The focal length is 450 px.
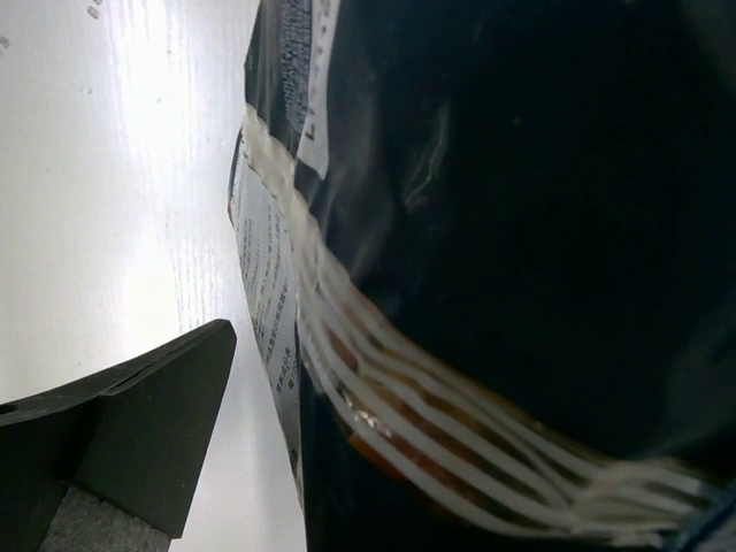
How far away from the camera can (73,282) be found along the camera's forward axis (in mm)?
211

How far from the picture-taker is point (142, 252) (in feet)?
0.684

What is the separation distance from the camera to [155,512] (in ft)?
0.330

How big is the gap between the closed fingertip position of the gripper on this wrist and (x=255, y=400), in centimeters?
11.2

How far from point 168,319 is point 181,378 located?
0.119 metres

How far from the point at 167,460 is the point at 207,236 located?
0.122m

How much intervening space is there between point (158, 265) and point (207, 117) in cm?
7.2

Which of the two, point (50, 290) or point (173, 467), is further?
point (50, 290)

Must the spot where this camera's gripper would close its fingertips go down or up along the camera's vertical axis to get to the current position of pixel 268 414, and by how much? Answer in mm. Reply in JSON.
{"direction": "down", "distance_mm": 55}

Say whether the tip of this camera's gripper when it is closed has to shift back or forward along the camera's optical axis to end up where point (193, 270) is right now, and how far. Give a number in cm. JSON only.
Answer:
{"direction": "forward", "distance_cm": 6.2}

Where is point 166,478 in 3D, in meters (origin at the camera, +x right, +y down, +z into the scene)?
(-0.050, 0.049, 0.105)

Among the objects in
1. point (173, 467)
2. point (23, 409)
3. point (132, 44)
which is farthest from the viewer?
point (132, 44)

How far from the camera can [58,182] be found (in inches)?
7.79

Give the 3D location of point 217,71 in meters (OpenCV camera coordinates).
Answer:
(-0.067, -0.084, 0.187)

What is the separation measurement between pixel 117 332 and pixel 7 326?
0.053 m

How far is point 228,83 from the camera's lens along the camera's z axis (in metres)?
0.189

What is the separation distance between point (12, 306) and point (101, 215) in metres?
0.067

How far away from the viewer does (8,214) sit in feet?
0.660

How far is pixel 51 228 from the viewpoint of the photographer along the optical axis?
0.204 meters

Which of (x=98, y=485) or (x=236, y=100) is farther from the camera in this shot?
(x=236, y=100)

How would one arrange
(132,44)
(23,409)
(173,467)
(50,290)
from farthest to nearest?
1. (50,290)
2. (132,44)
3. (173,467)
4. (23,409)

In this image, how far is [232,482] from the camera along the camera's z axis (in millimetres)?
247

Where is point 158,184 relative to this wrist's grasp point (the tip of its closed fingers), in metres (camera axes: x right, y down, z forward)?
(-0.092, -0.058, 0.051)

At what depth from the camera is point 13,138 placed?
0.192 m

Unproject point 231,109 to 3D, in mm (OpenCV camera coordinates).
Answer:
(-63, -70, 192)

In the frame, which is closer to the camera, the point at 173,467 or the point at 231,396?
the point at 173,467

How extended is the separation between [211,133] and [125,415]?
139 millimetres
